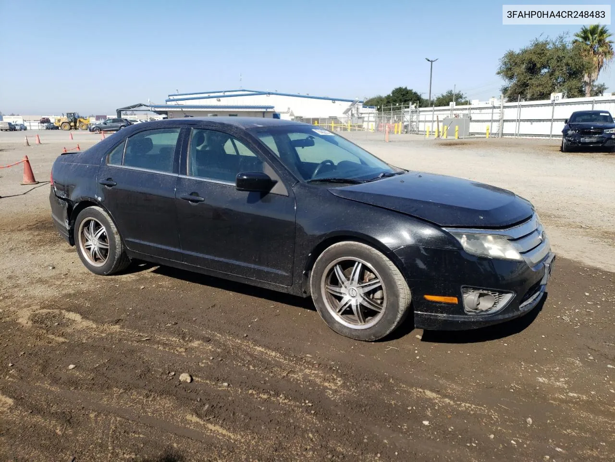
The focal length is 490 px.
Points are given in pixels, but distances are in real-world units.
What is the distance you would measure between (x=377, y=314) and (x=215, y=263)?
1511 mm

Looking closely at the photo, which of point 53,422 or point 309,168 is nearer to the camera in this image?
point 53,422

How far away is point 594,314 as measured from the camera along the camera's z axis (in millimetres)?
4184

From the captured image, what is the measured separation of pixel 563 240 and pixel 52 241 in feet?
22.7

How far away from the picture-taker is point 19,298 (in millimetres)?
4672

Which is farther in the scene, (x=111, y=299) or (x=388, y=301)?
(x=111, y=299)

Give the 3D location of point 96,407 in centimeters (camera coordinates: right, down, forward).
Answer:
(-126, 105, 292)

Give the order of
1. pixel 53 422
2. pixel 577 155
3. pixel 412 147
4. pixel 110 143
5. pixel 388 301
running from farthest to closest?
pixel 412 147 > pixel 577 155 > pixel 110 143 > pixel 388 301 > pixel 53 422

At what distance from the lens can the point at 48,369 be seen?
11.0 ft

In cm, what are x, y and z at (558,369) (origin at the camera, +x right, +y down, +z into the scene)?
(171, 94, 332)

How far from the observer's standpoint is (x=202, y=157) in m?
4.44

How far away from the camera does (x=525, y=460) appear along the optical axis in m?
2.45

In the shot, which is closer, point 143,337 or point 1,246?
point 143,337

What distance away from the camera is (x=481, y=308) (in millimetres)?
3373

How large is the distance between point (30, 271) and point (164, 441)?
373 cm

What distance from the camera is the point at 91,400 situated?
9.80 ft

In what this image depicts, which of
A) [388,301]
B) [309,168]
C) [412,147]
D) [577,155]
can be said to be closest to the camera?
[388,301]

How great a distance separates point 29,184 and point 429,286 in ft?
38.8

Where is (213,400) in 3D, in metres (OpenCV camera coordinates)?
(-0.57, 1.03, 2.98)

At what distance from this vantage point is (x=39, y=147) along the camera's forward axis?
2823 centimetres

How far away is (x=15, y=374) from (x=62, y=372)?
1.03ft

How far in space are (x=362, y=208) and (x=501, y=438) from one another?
172cm

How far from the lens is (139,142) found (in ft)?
16.3
